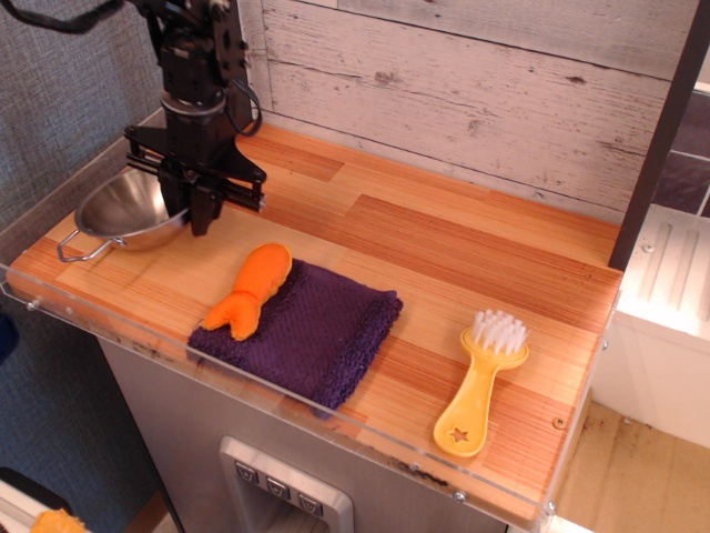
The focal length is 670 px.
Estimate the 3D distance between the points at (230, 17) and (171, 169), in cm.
12.1
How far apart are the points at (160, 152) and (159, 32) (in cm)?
8.3
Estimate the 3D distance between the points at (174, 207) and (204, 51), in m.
0.12
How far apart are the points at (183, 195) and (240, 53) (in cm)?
11.5
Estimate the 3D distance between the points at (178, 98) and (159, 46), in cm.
3.1
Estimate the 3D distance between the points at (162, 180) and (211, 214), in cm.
4.0
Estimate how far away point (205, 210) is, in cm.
46.3
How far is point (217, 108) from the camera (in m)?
0.41
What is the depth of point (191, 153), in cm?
43.7
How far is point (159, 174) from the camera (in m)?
0.46
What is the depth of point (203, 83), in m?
0.40
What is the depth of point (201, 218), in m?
0.47
